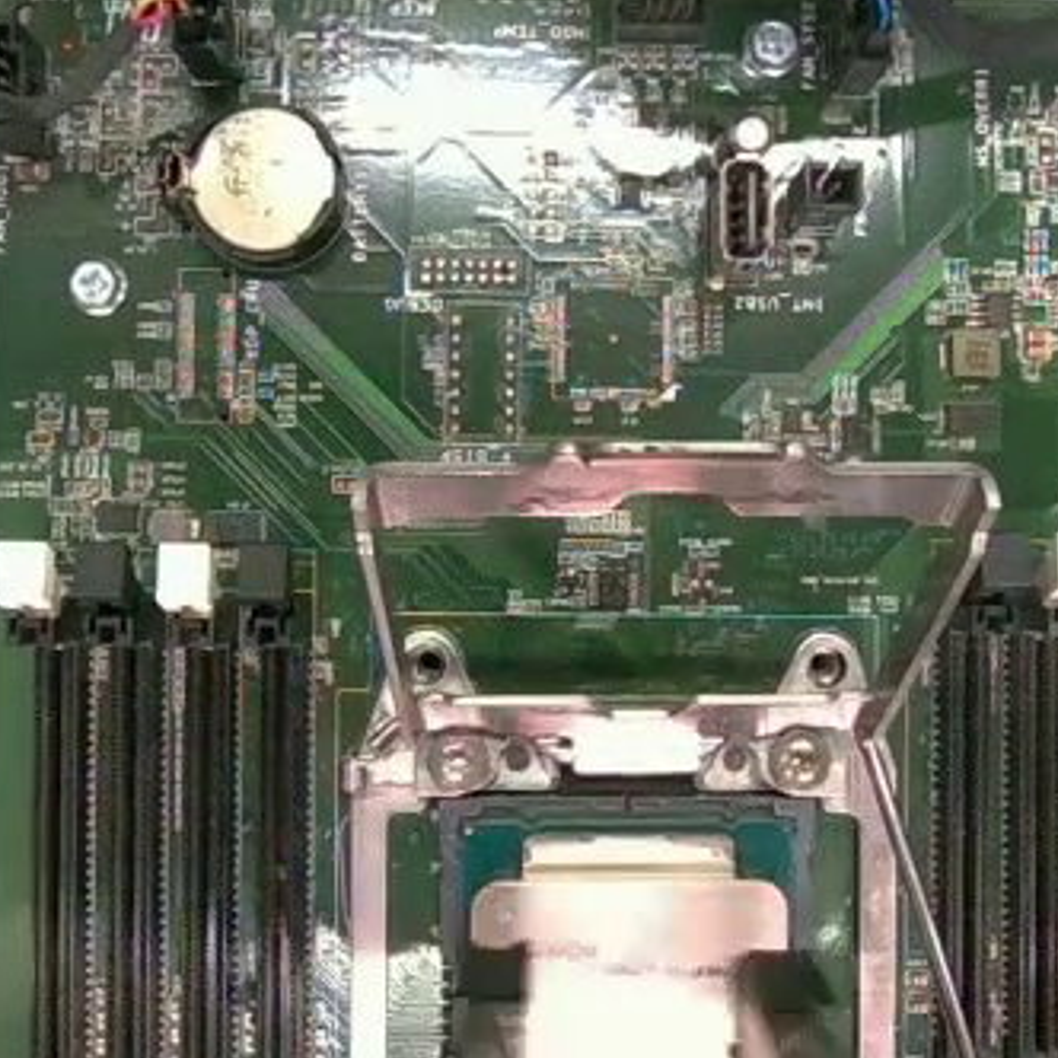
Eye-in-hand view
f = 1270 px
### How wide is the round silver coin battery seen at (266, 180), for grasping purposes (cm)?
2.4 cm

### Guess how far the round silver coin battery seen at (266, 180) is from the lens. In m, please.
0.172 m

